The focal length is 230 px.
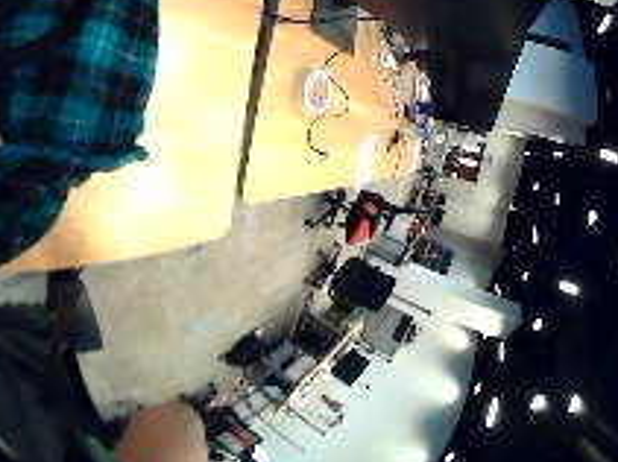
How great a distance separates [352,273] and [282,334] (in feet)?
5.168

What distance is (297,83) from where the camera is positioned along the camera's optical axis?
1.463 ft

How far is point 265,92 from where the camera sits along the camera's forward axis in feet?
1.277

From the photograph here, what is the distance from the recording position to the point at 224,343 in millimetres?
2324

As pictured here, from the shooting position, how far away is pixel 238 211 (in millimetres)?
1578

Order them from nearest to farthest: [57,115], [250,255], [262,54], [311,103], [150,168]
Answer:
[57,115] < [150,168] < [262,54] < [311,103] < [250,255]

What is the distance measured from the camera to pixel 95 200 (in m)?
0.204

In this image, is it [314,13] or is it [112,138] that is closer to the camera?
[112,138]

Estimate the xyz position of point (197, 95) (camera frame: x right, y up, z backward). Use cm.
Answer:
(-14.8, 17.9, -24.1)

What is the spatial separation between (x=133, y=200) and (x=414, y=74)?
153.9 cm

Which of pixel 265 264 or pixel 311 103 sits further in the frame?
pixel 265 264

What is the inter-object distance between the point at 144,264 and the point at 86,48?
1377 millimetres

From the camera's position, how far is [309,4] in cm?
34.0

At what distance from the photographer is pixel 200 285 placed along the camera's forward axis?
1.626 m

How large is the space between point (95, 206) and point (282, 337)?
379.6 cm

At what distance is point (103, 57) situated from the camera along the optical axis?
0.107 metres

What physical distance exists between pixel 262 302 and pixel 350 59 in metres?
2.423

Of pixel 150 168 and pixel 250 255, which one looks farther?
pixel 250 255

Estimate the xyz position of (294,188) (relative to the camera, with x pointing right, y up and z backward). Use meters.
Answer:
(-0.039, 0.116, -0.626)

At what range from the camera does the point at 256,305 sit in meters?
2.431

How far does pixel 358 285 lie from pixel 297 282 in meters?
0.745

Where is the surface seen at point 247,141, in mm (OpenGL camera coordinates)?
(-126, 184, -434)

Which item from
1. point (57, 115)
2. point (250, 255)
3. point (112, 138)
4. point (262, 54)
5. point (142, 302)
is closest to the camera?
point (57, 115)
